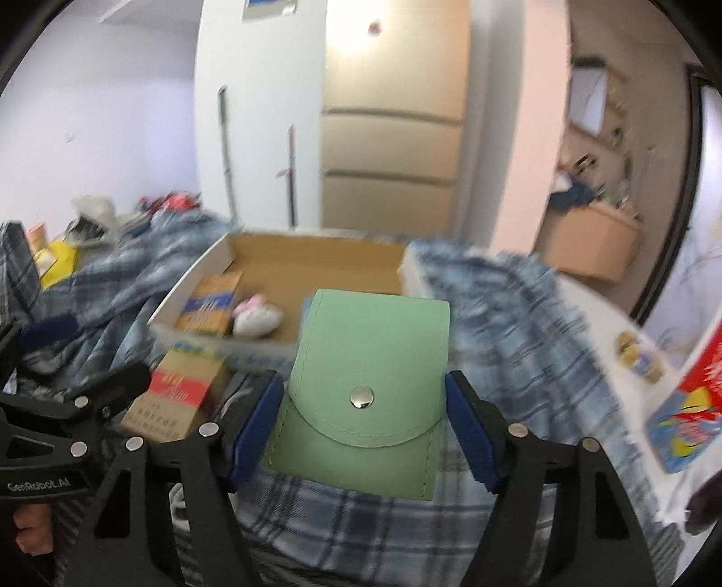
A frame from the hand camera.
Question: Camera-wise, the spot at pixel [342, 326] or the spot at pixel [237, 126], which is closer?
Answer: the spot at pixel [342, 326]

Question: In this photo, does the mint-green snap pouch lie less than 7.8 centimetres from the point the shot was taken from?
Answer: nope

